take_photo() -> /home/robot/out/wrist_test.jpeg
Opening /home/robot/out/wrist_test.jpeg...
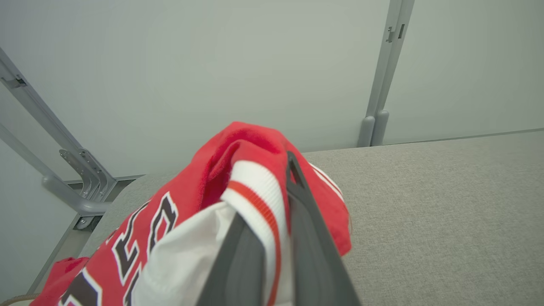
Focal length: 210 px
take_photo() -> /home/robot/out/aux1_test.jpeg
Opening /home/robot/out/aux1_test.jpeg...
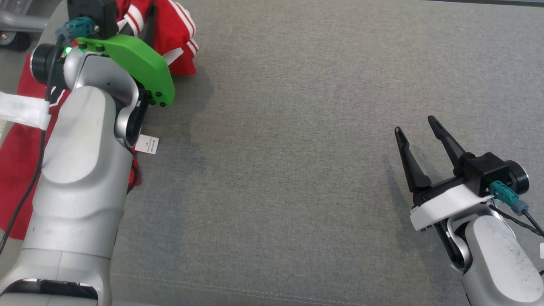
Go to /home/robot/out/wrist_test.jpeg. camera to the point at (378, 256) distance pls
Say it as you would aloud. twenty-three centimetres
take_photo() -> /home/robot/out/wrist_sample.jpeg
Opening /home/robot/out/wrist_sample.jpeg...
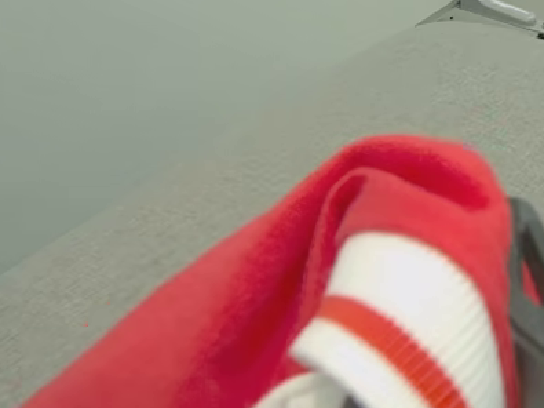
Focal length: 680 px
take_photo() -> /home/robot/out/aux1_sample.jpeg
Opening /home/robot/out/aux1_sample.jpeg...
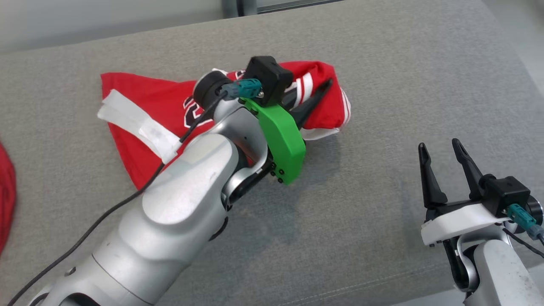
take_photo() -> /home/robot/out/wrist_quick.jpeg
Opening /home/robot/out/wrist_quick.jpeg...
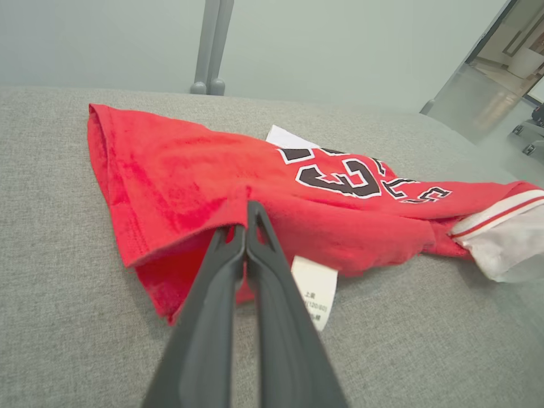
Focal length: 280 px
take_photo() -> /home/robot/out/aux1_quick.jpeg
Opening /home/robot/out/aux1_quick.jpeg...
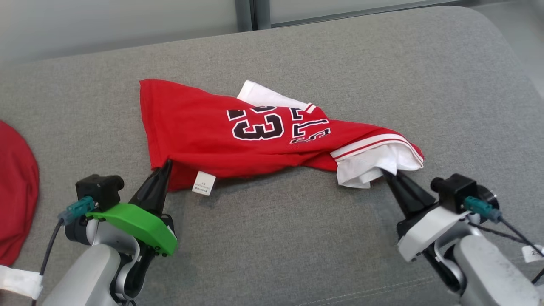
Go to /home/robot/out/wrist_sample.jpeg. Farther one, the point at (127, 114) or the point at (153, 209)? the point at (127, 114)
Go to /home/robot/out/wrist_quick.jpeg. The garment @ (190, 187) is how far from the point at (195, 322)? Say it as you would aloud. fourteen centimetres
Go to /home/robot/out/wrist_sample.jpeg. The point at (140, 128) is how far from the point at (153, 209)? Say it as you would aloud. thirty-nine centimetres
